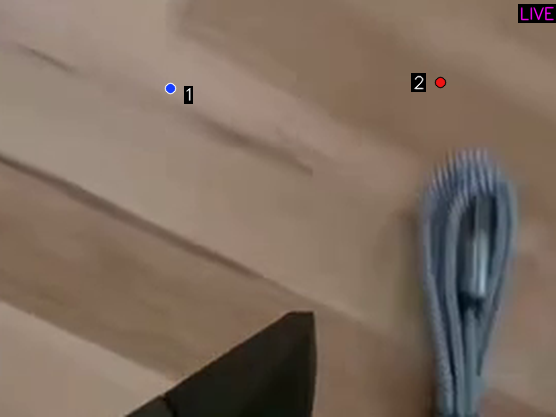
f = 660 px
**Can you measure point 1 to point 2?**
Approx. 9.2 centimetres

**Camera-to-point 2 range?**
Approx. 22.2 centimetres

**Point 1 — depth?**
Approx. 23.6 centimetres

